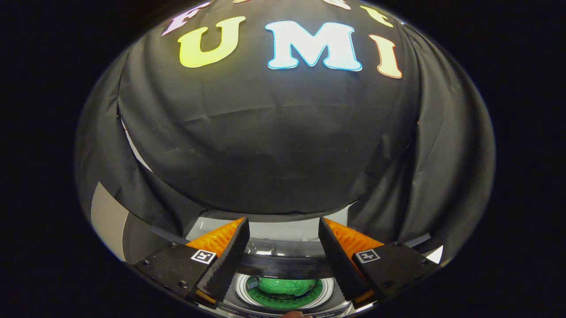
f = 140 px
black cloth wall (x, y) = [274, 145]
